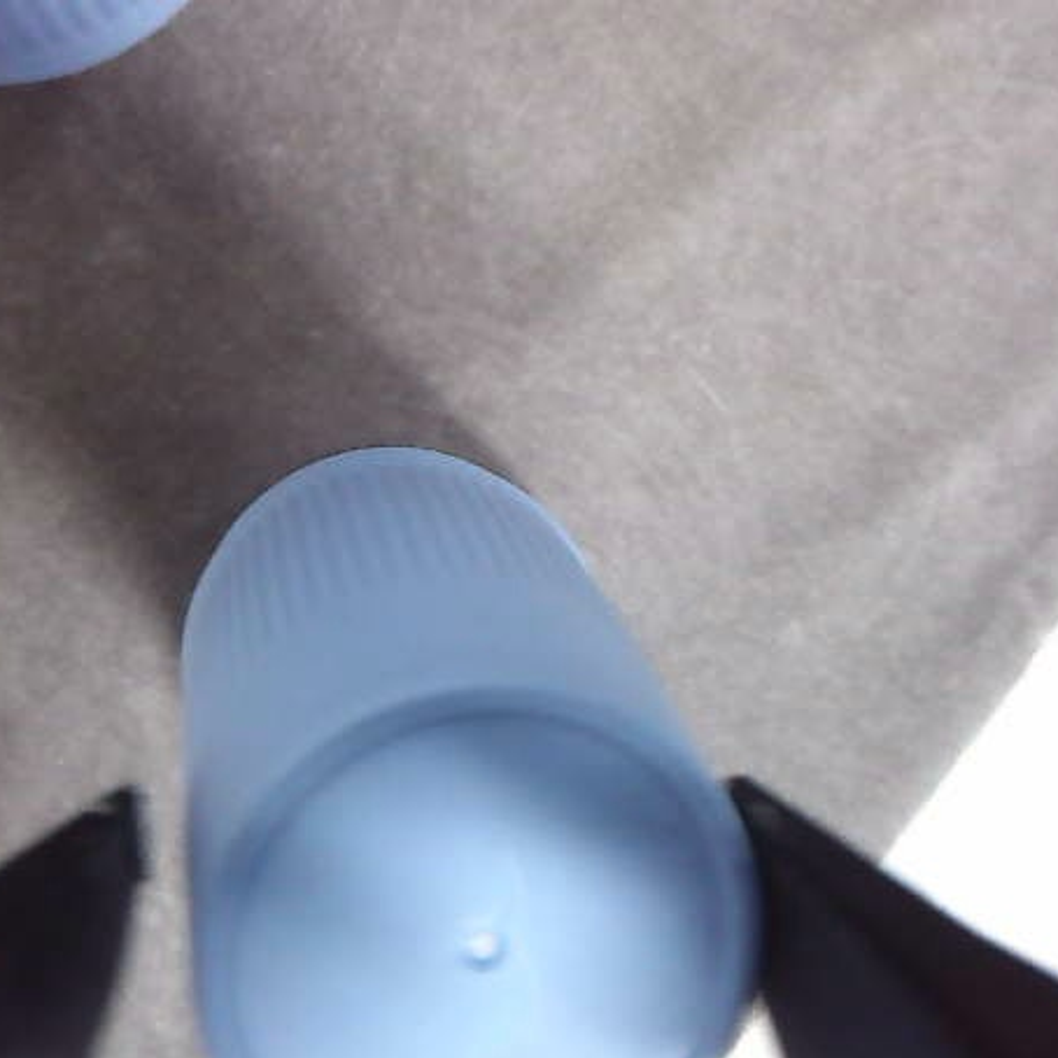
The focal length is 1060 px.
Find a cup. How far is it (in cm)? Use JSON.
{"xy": [471, 868], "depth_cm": 10.1}
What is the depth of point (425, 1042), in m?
0.103
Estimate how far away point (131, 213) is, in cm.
21.2
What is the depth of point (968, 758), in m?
0.251
